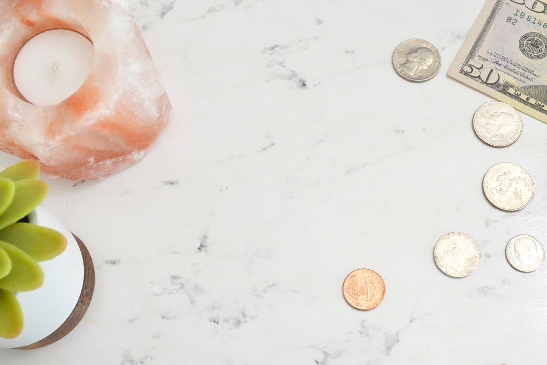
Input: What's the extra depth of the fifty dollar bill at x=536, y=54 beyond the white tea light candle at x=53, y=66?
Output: 0.046m
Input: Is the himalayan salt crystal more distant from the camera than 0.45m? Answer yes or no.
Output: no
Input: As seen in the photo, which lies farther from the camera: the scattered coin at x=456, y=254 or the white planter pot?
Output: the scattered coin
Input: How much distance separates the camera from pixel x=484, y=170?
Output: 0.325m
